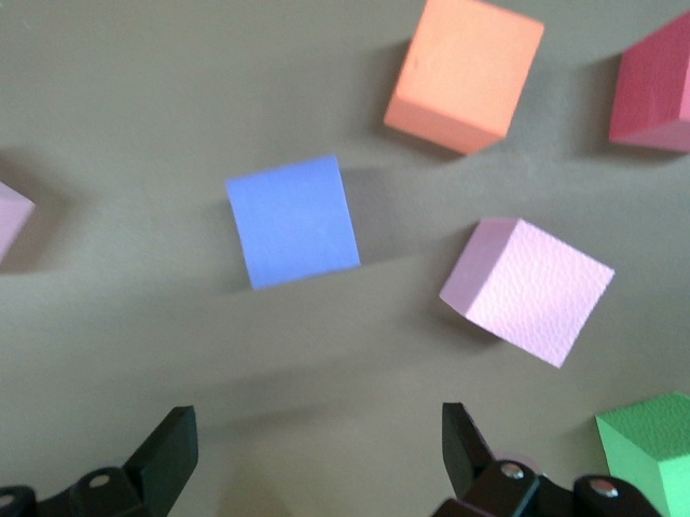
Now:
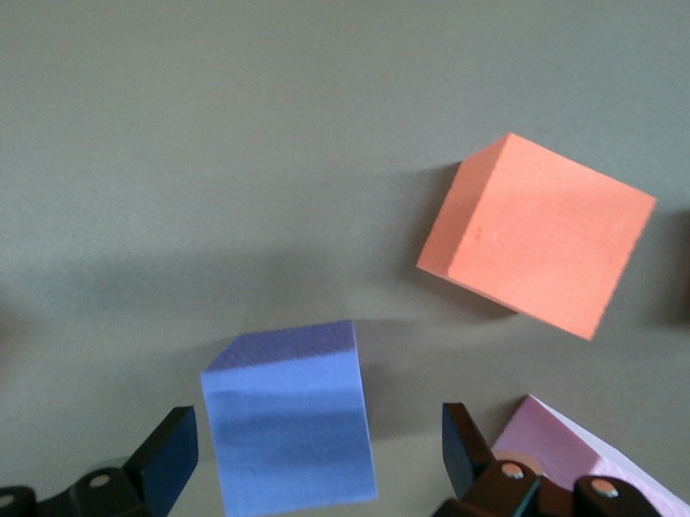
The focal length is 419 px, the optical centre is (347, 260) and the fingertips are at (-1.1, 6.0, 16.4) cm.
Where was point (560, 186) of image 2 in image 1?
[471, 22]
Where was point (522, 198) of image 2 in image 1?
[445, 33]
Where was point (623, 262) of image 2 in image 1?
[525, 76]
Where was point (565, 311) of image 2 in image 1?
[483, 114]
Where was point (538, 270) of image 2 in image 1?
[462, 86]
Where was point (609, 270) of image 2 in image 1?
[514, 82]
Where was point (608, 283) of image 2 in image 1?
[515, 92]
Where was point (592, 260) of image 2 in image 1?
[501, 75]
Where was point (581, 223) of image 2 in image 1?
[490, 48]
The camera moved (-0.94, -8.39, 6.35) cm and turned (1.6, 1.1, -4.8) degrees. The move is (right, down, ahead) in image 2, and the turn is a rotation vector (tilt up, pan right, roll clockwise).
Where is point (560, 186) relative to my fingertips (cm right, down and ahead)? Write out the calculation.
Same point in image 1: (471, 22)
Lens distortion: small
Corrected for the turn = (471, 22) rotated by (-1.6, -1.1, 4.8) degrees = (479, 49)
Parallax in y = 49 - 186 = -137 px
Pixels from centre = 49 - 260 = -211 px
Depth = (focal length · move down - pixels from centre · move ahead) / parallax = (419 · (-8.39) - (-211) · 6.35) / (-137) = (-3515.41 - (-1339.85)) / (-137) = -2175.56 / (-137) = 15.9 cm
Right of the camera = (x - centre x) · depth / focal length = (560 - 347) · 15.9 / 419 = 8.1 cm
Down from the camera = (y - centre y) · depth / focal length = (186 - 260) · 15.9 / 419 = -2.8 cm
Offset = (right, down, depth) - fingertips = (8.1, -2.8, 15.9) - (-1.1, 6.0, 16.4) = (9.2, -8.8, -0.5) cm
Between the fingers? no
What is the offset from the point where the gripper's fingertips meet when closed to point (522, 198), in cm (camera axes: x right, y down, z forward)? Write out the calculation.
Same point in image 1: (445, 33)
Lens distortion: small
Corrected for the turn = (445, 33) rotated by (-1.6, -1.1, 4.8) degrees = (453, 57)
Parallax in y = 57 - 198 = -141 px
Pixels from centre = 57 - 260 = -203 px
Depth = (focal length · move down - pixels from centre · move ahead) / parallax = (419 · (-8.39) - (-203) · 6.35) / (-141) = (-3515.41 - (-1289.05)) / (-141) = -2226.36 / (-141) = 15.8 cm
Right of the camera = (x - centre x) · depth / focal length = (522 - 347) · 15.8 / 419 = 6.6 cm
Down from the camera = (y - centre y) · depth / focal length = (198 - 260) · 15.8 / 419 = -2.3 cm
Offset = (right, down, depth) - fingertips = (6.6, -2.3, 15.8) - (-1.1, 6.0, 16.4) = (7.7, -8.3, -0.6) cm
Between the fingers? no
